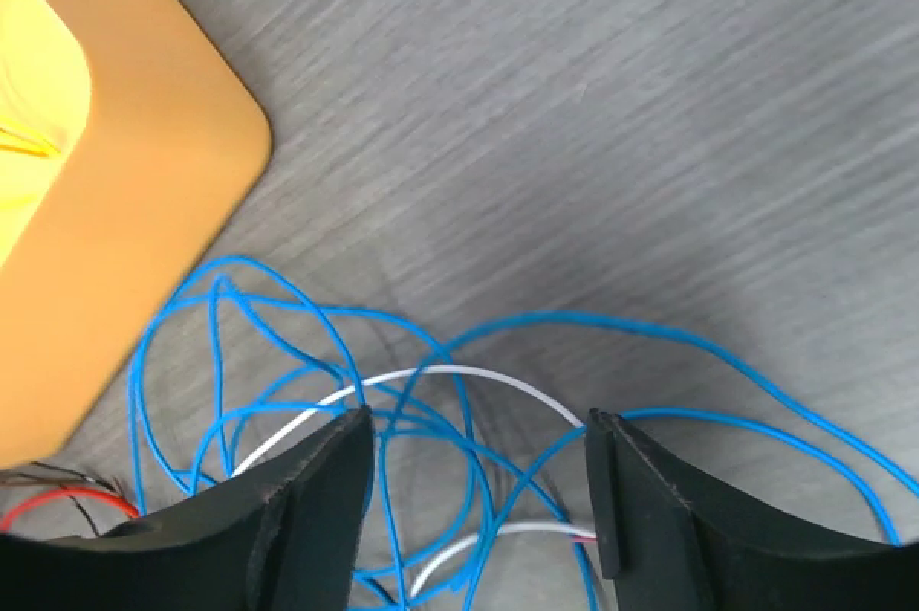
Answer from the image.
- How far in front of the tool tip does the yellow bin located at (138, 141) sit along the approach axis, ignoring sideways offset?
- 50 mm
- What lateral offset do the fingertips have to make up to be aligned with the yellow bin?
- left by 83 mm
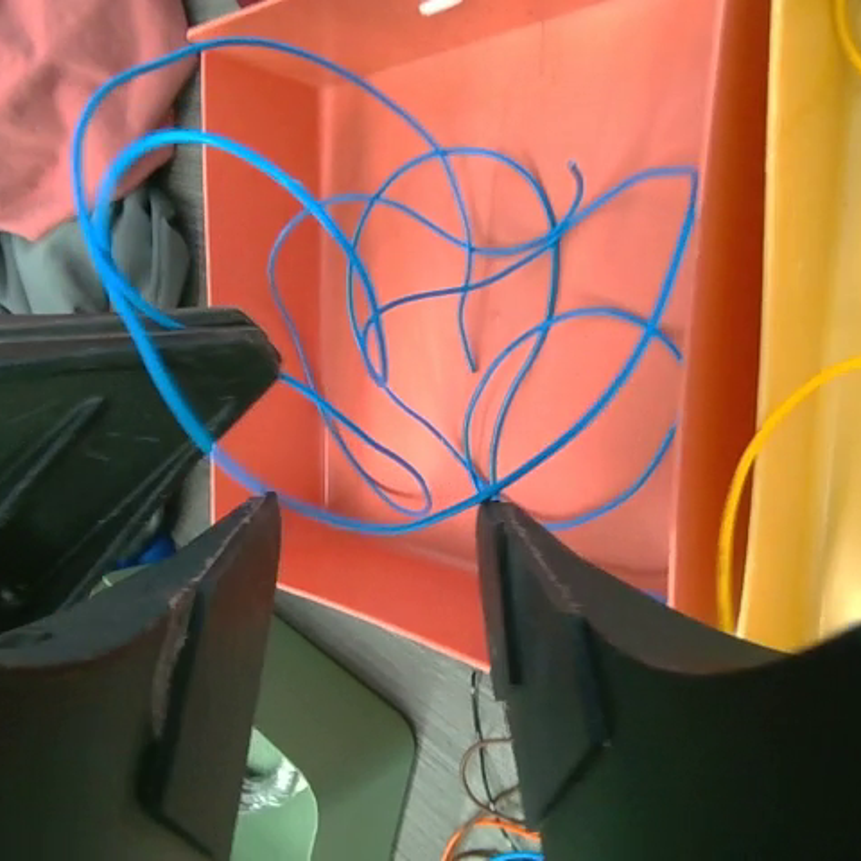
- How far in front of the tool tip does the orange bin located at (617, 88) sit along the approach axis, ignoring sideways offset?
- 131 mm
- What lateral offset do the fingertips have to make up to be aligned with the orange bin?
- right by 70 mm
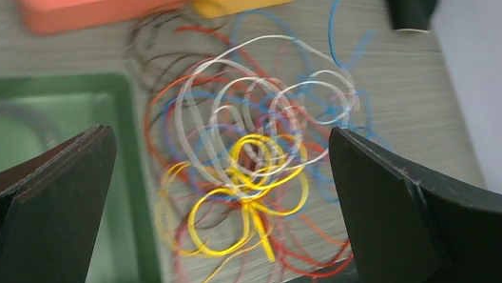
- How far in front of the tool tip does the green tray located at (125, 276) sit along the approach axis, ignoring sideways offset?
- 6 mm
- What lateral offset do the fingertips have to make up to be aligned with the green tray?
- left by 92 mm
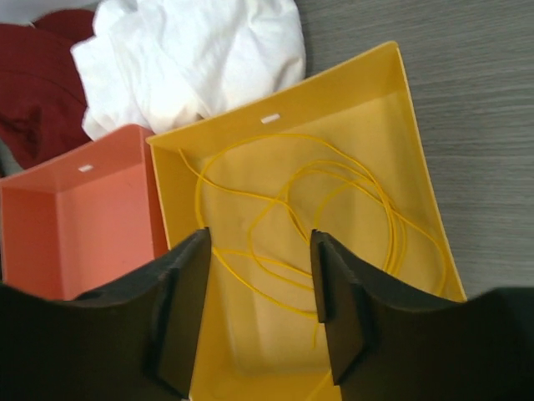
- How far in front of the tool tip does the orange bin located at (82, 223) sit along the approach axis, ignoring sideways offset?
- 123 mm
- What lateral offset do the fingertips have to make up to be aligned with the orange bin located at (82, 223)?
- left by 200 mm
